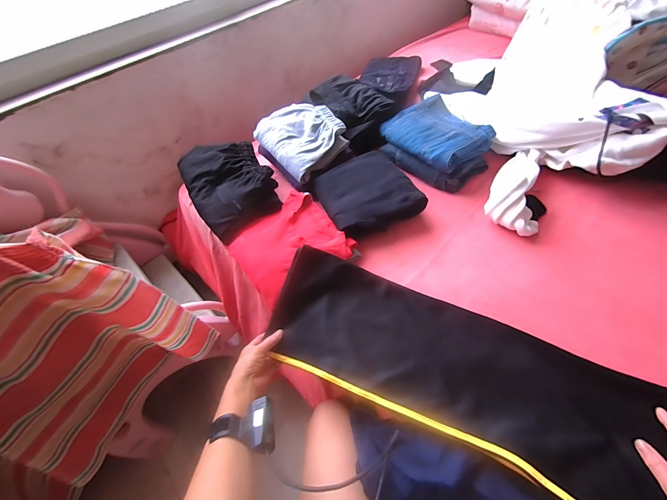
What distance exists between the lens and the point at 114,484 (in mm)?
828

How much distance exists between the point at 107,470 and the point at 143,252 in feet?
2.010

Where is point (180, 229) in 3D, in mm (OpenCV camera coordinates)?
(-471, -65, 889)

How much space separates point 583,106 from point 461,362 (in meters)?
0.720

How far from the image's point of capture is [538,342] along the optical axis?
493mm

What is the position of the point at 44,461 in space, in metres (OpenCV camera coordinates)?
(-0.544, 0.398, 0.545)

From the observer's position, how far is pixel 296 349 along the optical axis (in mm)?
564

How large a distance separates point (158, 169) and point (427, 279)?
0.876 meters

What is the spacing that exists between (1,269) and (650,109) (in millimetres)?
1162

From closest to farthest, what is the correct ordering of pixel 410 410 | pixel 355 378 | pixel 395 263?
pixel 410 410
pixel 355 378
pixel 395 263

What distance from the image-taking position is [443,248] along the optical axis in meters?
0.633

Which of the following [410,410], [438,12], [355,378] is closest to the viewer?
[410,410]

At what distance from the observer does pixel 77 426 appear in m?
0.580

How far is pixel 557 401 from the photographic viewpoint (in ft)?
1.430

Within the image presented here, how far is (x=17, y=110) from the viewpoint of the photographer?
645mm

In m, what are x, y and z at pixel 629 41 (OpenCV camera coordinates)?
(0.714, -0.501, 0.690)

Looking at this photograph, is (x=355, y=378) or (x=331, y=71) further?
(x=331, y=71)

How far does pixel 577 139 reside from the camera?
0.640 metres

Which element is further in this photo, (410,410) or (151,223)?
(151,223)

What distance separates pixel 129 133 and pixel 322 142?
1.856ft

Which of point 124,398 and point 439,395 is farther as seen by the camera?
point 124,398

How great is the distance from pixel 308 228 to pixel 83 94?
0.668 meters

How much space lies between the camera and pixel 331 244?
0.604 meters
